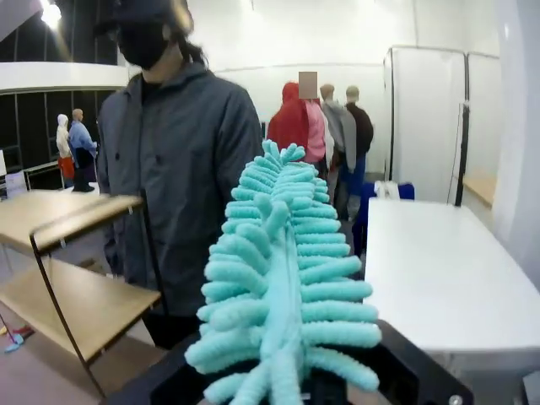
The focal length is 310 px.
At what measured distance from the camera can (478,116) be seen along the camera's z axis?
3131 mm

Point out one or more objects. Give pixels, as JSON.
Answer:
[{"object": "teal duster", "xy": [283, 279]}]

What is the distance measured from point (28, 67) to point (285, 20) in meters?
4.62

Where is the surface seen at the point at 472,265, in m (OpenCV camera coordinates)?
(0.636, 0.165, 0.788)

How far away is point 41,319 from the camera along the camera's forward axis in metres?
0.40

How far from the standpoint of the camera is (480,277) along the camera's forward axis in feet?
2.36

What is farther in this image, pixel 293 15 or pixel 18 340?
pixel 293 15

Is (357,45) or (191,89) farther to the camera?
(357,45)

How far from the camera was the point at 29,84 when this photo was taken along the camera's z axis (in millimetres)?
4064

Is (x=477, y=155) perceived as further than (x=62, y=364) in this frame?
Yes

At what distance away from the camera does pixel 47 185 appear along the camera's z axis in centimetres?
499.9

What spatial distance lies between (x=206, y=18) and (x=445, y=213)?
519.5 cm

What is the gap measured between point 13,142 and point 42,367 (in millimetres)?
5767

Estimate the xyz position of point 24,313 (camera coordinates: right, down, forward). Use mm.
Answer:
(-432, 183, 411)

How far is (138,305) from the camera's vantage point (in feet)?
1.55

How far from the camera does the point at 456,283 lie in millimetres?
715

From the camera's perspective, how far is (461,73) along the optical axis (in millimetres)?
3100

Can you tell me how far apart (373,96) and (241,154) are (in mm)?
4346
